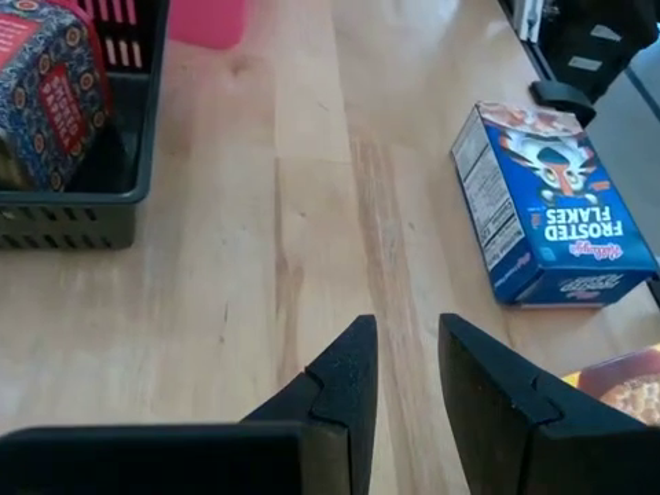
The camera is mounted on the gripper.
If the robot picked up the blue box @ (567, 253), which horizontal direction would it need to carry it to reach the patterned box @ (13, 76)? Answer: Left.
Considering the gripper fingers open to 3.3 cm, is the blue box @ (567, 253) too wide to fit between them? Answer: Yep.
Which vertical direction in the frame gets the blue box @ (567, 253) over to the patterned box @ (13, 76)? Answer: Up.
